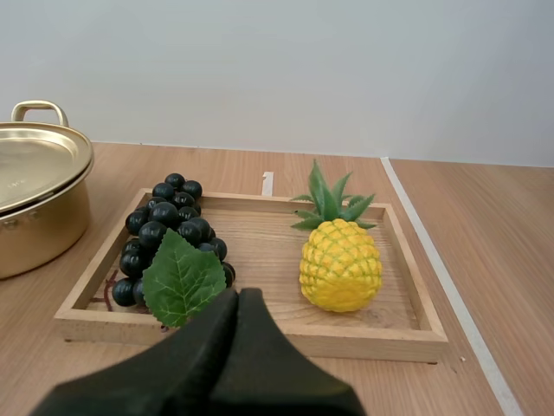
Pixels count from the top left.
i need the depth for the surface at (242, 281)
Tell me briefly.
About 27.5 cm from the camera.
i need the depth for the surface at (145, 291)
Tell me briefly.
About 20.5 cm from the camera.
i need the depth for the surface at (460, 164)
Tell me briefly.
About 48.8 cm from the camera.
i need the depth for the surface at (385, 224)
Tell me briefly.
About 34.0 cm from the camera.
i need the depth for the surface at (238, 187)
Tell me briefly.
About 40.7 cm from the camera.
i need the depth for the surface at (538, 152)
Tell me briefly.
About 48.1 cm from the camera.
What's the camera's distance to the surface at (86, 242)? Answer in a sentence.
That's 31.5 cm.
